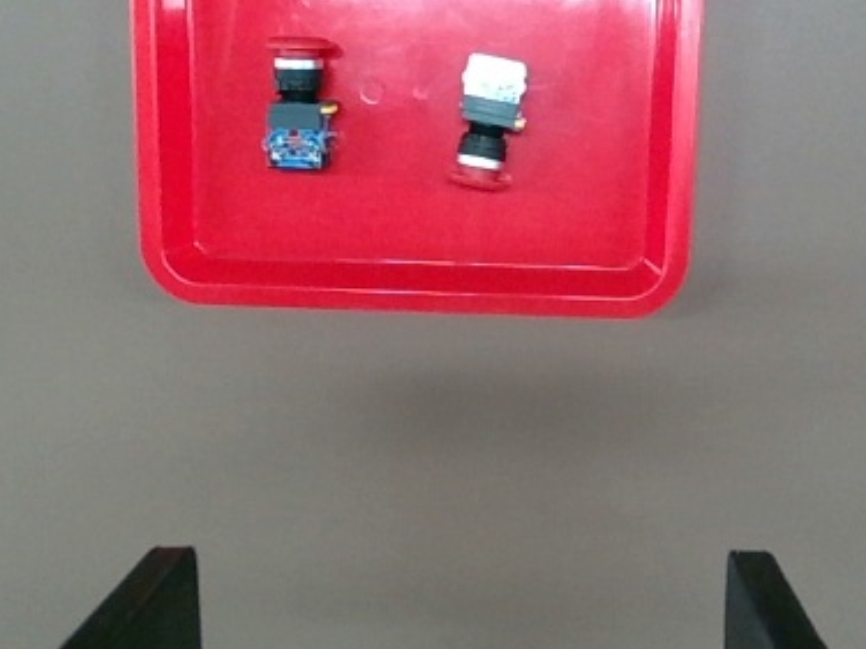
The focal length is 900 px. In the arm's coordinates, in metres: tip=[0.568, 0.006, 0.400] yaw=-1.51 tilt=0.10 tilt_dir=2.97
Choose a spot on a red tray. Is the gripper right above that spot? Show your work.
Red tray: pixel (414, 259)
Going straight down, the gripper lands at: (520, 212)
Error right in the image ≈ -0.068 m
Error up in the image ≈ -0.030 m
Image right, in the arm's axes = (cos(yaw), sin(yaw)) = (cos(-1.51), sin(-1.51)) = (0.061, -0.998)
Image up, in the arm's axes = (-sin(yaw), cos(yaw)) = (0.998, 0.061)
Move = error right × image right + error up × image up = -0.068 × (0.061, -0.998) + (-0.030) × (0.998, 0.061) = (-0.034, 0.066) m
Goal = tip + move = (0.568, 0.006) + (-0.034, 0.066) = (0.534, 0.072) m
Distance to move = √((-0.034)² + 0.066²) = 0.074 m
Lined up (within 0.02 m)? 0.074 ≥ 0.02, so no
